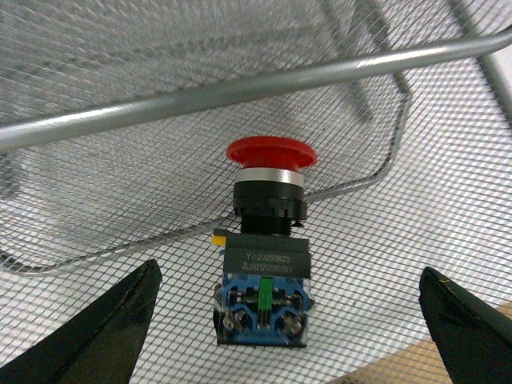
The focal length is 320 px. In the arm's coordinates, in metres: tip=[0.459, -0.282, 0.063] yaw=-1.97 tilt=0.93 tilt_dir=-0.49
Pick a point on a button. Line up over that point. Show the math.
Button: pixel (266, 241)
Going straight down, the gripper lands at: (278, 268)
Gap right in the picture: about -0.005 m
Gap up in the picture: about 0.009 m
Picture right, in the arm's axes = (cos(yaw), sin(yaw)) = (cos(-1.97), sin(-1.97)) = (-0.389, -0.921)
Picture up, in the arm's axes = (-sin(yaw), cos(yaw)) = (0.921, -0.389)
Move = gap right * picture right + gap up * picture up = -0.005 * (-0.389, -0.921) + 0.009 * (0.921, -0.389) = (0.010, 0.001) m
Goal = tip + move = (0.459, -0.282) + (0.010, 0.001) = (0.469, -0.281) m
Distance to move = sqrt(0.010^2 + 0.001^2) = 0.010 m
Lined up before moving (within 0.02 m)? 0.010 < 0.02, so yes
